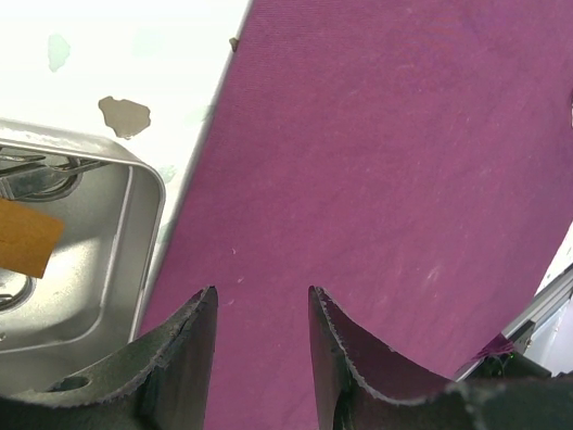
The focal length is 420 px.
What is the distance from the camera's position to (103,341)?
17.8 centimetres

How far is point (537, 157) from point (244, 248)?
35.4cm

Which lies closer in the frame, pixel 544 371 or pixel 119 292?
pixel 119 292

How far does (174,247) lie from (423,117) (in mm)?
179

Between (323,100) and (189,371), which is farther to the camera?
(323,100)

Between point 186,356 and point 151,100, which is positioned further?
point 151,100

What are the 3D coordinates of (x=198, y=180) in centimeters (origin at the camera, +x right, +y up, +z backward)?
(-3.8, 1.5, -18.2)

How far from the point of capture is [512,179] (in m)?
0.403

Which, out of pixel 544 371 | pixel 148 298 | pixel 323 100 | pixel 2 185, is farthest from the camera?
pixel 544 371

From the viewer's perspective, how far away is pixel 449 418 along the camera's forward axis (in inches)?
1.42

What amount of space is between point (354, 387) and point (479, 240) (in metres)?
0.382

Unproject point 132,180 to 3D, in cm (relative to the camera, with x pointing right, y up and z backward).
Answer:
(-5.9, 1.3, -16.4)

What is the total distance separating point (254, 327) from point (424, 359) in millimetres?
266

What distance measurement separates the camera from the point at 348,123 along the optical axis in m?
0.229

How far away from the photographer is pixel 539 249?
552 mm

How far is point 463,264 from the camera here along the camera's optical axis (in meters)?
0.405

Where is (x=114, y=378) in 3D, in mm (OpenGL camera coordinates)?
(-30, -28, -73)

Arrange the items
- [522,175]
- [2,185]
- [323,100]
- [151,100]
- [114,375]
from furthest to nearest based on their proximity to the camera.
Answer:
1. [522,175]
2. [323,100]
3. [151,100]
4. [2,185]
5. [114,375]

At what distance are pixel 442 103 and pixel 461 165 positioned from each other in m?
0.069

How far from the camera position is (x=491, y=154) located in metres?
0.354

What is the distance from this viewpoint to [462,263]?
402 millimetres

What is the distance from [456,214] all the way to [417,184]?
3.15 inches

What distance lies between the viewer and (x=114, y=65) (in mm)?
146
